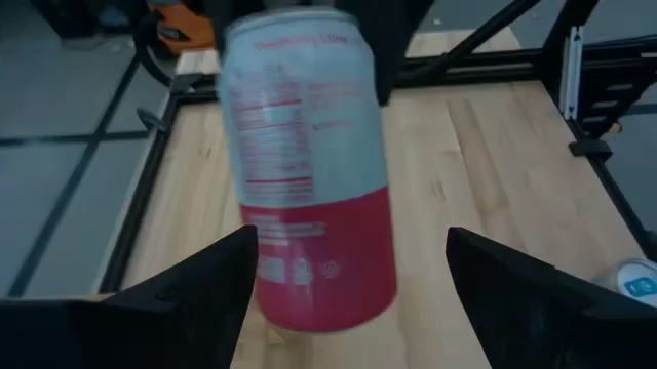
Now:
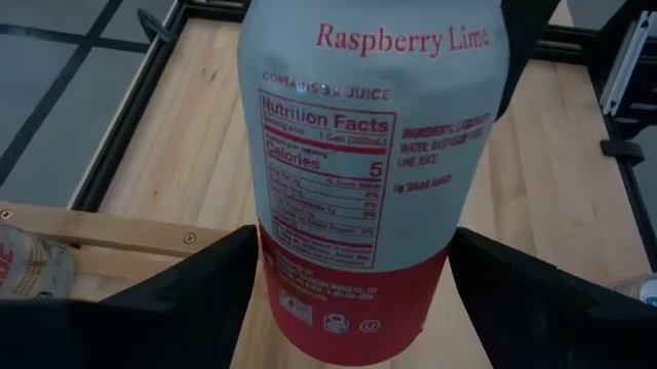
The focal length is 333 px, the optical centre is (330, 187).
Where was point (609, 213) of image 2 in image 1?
[591, 209]
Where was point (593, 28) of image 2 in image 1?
[537, 46]
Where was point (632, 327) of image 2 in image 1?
on the gripper
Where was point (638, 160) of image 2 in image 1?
[607, 155]
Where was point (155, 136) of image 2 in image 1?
[164, 215]
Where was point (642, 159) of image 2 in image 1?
[610, 153]
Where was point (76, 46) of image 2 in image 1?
[86, 145]
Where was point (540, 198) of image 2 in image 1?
[523, 206]
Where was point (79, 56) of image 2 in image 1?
[89, 153]
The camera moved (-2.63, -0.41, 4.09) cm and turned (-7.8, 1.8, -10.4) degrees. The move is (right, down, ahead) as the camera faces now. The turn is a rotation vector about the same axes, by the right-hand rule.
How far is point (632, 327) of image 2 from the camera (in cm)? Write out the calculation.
Match in image 1: it moves with the camera, so can't triangulate
Estimated depth ≈ 5.0 cm
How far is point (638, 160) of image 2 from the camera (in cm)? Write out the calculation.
Match in image 1: (607, 155)
Lens distortion: small
Corrected for the turn = (607, 155) rotated by (7.8, -1.8, 10.4) degrees = (598, 160)
Parallax in x = 598 − 638 = -40 px
Pixels from centre = 598 − 330 = 268 px
Depth = (focal length × move right − pixels from centre × move ahead) / parallax = (333 × (-2.63) − 268 × 4.09) / (-40) = (-875.79 − 1096.12) / (-40) = -1971.91 / (-40) = 49.3 cm
